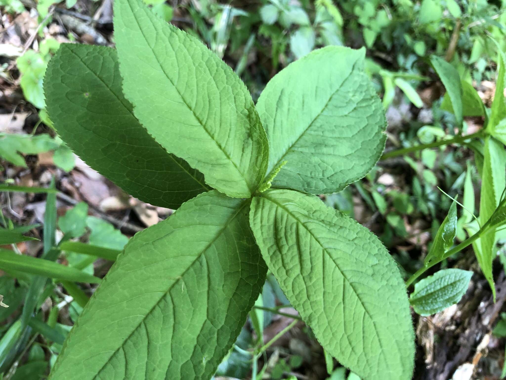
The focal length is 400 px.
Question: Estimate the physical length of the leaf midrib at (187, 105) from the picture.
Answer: approx. 3.8 inches

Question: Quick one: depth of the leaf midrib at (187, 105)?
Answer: approx. 6.4 inches

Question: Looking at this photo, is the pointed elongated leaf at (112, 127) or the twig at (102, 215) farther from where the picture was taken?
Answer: the twig

